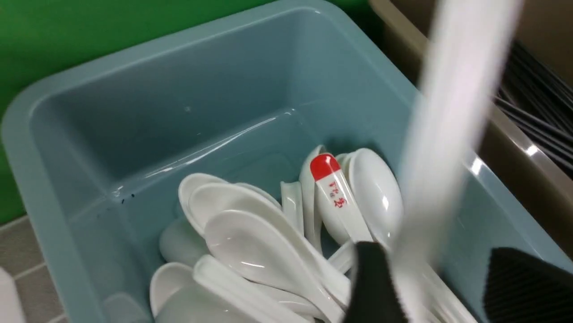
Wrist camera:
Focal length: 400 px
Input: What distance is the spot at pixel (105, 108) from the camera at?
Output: 0.260 meters.
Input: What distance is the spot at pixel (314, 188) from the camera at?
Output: 0.258 meters.
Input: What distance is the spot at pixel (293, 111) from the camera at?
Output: 0.352 meters.
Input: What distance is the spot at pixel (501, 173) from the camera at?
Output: 0.281 meters.
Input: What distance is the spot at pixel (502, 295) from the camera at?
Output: 0.106 meters.
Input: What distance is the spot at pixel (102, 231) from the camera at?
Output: 0.236 meters.
